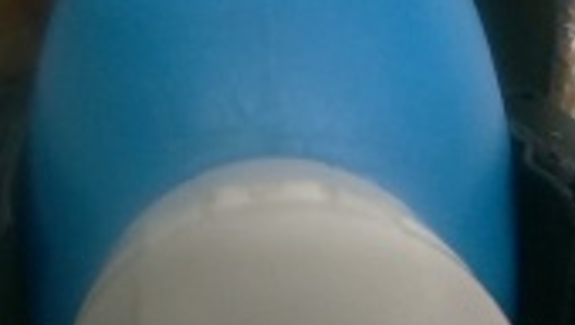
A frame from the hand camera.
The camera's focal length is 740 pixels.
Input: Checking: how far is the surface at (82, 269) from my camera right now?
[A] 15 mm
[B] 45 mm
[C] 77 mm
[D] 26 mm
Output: C
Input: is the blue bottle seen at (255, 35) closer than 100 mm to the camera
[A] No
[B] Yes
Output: B
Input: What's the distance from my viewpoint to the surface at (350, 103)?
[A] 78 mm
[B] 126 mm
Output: A
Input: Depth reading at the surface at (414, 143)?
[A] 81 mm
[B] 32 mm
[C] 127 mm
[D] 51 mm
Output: A
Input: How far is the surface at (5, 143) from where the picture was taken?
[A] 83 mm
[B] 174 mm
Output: A
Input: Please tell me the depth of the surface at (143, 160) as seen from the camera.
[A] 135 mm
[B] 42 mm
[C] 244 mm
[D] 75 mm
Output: D
